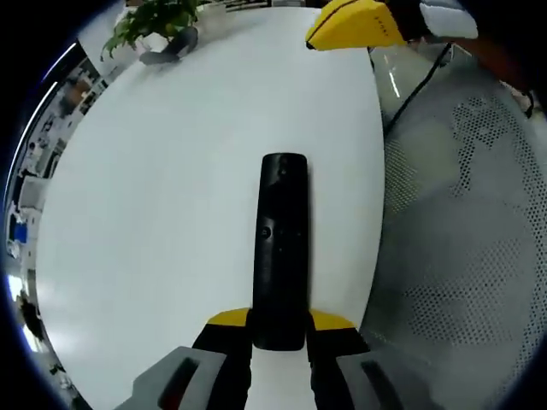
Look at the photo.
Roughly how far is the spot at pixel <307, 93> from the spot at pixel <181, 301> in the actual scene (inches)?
About 10.4 inches.
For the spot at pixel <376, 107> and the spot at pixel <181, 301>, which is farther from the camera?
The spot at pixel <376, 107>.
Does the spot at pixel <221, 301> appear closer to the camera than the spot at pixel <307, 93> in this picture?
Yep.
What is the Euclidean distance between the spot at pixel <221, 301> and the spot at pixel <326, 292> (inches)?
About 3.2 inches.
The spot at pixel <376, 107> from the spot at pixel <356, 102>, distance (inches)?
About 1.1 inches.
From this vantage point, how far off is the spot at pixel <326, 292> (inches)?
About 5.0 inches.
